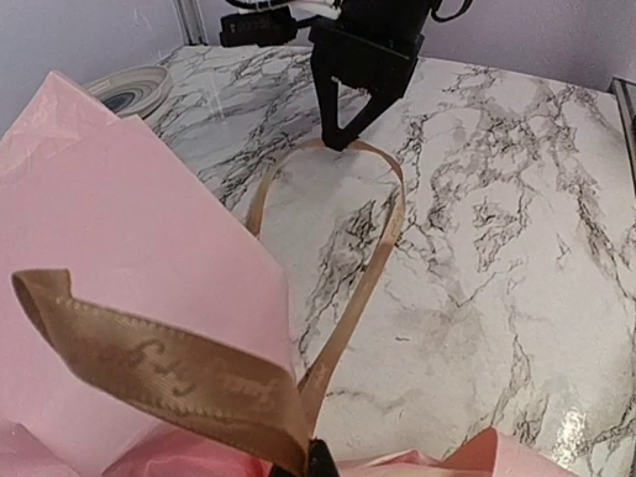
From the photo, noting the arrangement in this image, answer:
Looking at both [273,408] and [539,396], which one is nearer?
[273,408]

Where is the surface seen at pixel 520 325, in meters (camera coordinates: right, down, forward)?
(0.120, 0.051, 0.224)

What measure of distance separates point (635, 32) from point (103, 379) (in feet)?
2.06

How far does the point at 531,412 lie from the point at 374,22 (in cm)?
24.1

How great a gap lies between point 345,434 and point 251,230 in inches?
6.63

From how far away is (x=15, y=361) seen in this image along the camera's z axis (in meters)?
0.12

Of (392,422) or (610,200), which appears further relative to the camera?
(610,200)

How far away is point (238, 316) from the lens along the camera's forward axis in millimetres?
170

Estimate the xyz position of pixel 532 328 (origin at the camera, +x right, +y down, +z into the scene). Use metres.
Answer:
(0.128, 0.053, 0.222)

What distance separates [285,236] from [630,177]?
1.018ft

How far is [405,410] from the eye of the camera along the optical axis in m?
0.20

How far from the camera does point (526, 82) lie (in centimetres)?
43.4

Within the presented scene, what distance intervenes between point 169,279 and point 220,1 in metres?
0.69

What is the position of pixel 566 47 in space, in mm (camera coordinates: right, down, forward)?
(337, -256, 456)

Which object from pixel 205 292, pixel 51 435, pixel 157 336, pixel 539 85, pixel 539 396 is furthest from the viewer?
pixel 539 85

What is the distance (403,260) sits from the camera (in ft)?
0.89

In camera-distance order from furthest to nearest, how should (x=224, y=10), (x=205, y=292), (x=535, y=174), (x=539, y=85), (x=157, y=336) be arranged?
(x=224, y=10) → (x=539, y=85) → (x=535, y=174) → (x=205, y=292) → (x=157, y=336)

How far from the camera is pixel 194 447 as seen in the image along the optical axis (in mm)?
131

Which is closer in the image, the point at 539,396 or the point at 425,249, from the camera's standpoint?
the point at 539,396

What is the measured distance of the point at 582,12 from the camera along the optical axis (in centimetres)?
41.3

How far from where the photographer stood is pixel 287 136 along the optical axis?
15.70 inches

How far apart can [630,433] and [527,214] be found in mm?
172

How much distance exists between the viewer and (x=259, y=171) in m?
0.36
